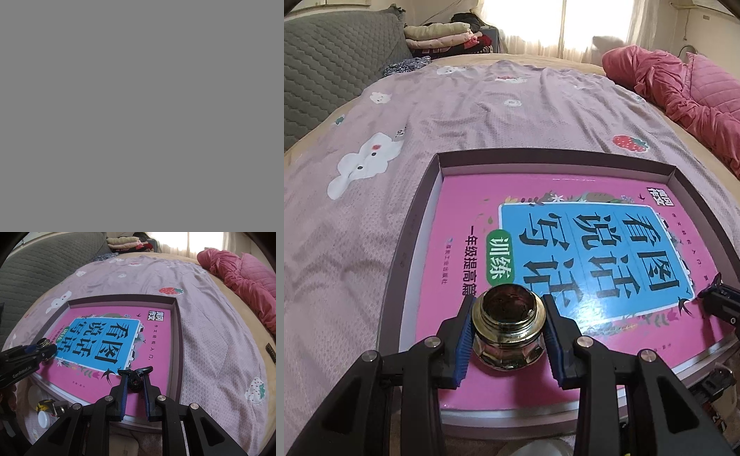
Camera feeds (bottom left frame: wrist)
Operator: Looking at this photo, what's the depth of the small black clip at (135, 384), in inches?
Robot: 4.4
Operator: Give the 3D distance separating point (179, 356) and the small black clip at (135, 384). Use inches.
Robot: 2.4
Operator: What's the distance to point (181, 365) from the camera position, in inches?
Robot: 4.4
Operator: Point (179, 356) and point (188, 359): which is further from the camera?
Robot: point (188, 359)
